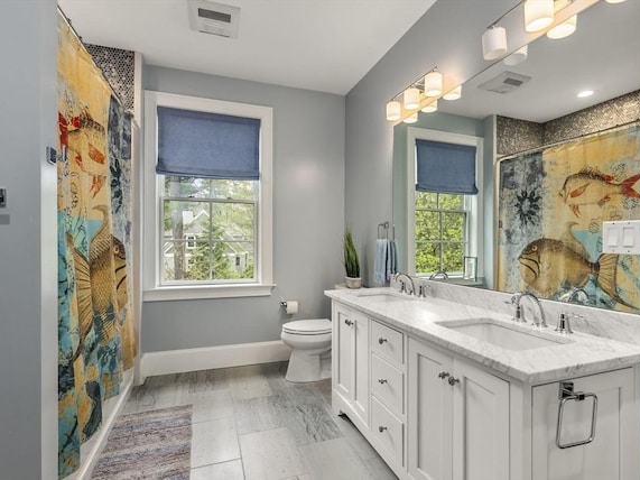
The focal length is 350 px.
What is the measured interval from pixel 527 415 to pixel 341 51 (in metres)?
2.60

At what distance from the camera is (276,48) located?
262cm

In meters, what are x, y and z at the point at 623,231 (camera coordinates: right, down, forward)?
(1.06, -0.03, 1.20)

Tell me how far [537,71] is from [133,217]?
2748 millimetres

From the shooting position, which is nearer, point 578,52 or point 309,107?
point 578,52

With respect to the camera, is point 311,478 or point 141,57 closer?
point 311,478

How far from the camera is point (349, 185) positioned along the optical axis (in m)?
3.33

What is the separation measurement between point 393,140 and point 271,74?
129 cm

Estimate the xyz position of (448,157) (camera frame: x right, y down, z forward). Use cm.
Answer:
(77, -49, 207)

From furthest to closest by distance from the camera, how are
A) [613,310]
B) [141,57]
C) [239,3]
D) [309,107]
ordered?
[309,107]
[141,57]
[239,3]
[613,310]

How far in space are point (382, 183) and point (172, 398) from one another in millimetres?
2237

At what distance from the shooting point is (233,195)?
3163 mm

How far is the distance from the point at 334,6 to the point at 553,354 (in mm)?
2199

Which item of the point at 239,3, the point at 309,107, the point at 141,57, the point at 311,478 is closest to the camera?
the point at 311,478

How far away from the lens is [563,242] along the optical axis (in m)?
1.40

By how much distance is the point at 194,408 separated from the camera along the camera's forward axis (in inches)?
92.6

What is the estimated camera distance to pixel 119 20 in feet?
7.58

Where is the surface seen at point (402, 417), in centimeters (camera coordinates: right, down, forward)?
(38, 80, 156)

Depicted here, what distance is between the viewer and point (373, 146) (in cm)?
286

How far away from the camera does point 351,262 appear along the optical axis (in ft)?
9.73

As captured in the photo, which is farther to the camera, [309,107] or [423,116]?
[309,107]

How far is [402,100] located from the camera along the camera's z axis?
2.45 metres

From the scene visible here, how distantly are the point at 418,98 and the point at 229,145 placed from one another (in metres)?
1.65
